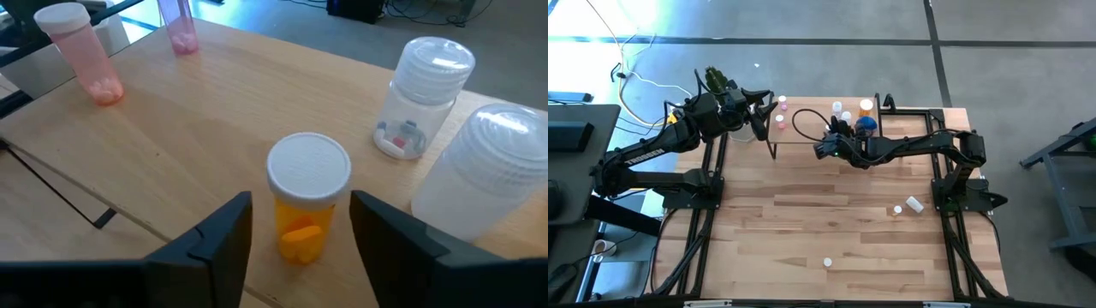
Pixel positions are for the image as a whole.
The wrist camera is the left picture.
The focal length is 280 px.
The fingertips would come level with the shelf board located at [171, 129] after a forward move of 3 inches.
Distance from the fingertips to the small orange bottle located at [305, 205]: 1 inch.
For the TCP to aim directly at the shelf board located at [171, 129], the required in-plane correction is 3 inches to the left and 0 inches up.
